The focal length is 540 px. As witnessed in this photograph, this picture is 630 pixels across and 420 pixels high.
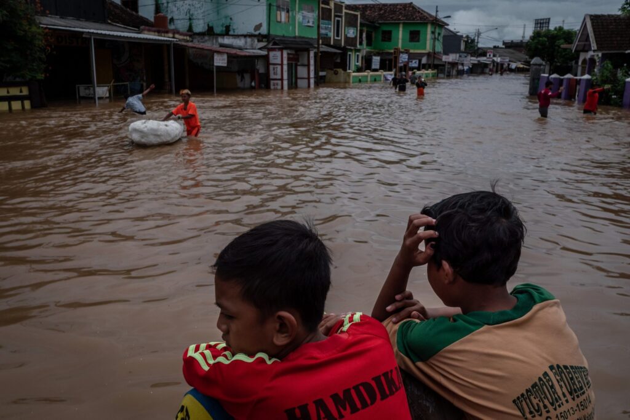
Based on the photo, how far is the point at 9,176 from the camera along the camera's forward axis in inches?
310

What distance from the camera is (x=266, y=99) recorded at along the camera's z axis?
78.0 ft

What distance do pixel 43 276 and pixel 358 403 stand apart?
145 inches

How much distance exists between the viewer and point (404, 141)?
11.8 meters

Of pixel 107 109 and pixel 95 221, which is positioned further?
pixel 107 109

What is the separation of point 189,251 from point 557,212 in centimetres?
426

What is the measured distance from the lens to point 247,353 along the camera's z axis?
1534mm

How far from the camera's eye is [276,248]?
59.2 inches

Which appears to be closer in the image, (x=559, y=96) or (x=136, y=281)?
(x=136, y=281)

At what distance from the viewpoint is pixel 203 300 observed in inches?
155

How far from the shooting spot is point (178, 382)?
292 cm

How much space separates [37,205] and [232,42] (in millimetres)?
26626

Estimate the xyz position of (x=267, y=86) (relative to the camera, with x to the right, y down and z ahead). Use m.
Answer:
(-2.83, -7.44, 32.50)

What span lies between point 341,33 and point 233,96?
2260 cm

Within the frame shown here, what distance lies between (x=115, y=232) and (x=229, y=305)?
4275 mm

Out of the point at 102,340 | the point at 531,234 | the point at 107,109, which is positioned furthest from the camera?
the point at 107,109

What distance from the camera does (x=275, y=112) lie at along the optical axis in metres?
17.9

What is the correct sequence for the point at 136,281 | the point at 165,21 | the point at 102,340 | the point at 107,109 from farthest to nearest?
1. the point at 165,21
2. the point at 107,109
3. the point at 136,281
4. the point at 102,340

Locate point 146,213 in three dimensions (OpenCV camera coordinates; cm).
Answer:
(-191, 4, 610)

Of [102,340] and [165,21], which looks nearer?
[102,340]

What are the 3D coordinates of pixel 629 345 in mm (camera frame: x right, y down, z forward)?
(1947, 843, 3352)

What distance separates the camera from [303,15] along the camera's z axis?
118ft

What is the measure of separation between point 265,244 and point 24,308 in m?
3.00
